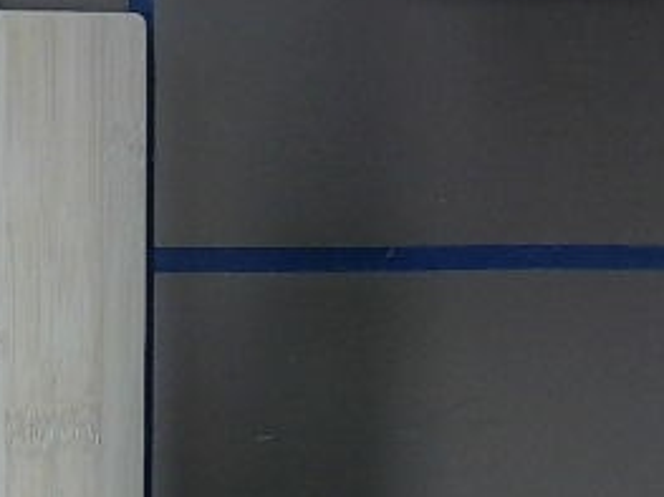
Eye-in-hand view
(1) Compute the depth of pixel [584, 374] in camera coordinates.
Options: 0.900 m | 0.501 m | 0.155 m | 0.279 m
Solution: 0.501 m
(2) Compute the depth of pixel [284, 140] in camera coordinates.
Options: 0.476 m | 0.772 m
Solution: 0.476 m
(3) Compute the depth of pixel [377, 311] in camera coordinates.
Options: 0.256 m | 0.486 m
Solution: 0.486 m
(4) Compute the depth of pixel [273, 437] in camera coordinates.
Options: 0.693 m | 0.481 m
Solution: 0.481 m
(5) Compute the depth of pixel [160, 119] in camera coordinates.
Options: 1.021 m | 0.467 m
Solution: 0.467 m
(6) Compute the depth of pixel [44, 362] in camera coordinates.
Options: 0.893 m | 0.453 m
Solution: 0.453 m
